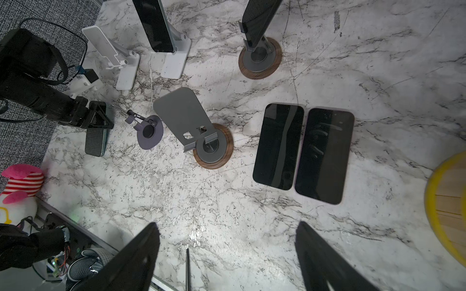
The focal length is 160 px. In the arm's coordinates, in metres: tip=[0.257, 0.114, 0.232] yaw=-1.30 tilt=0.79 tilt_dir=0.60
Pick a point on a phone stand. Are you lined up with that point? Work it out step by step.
Phone stand: pixel (206, 137)
Where the gripper would land if it went straight down: (265, 204)
Gap right in the picture ≈ -0.094 m
Gap up in the picture ≈ 0.109 m
Picture right, in the arm's axes = (cos(yaw), sin(yaw)) = (cos(-1.30), sin(-1.30)) = (0.267, -0.964)
Picture up, in the arm's axes = (-sin(yaw), cos(yaw)) = (0.964, 0.267)
Move = gap right × picture right + gap up × picture up = -0.094 × (0.267, -0.964) + 0.109 × (0.964, 0.267) = (0.080, 0.120) m
Goal = tip + move = (0.257, 0.114) + (0.080, 0.120) = (0.337, 0.234) m
Distance to move = √(0.080² + 0.120²) = 0.144 m
Lined up (within 0.02 m)? 0.144 ≥ 0.02, so no
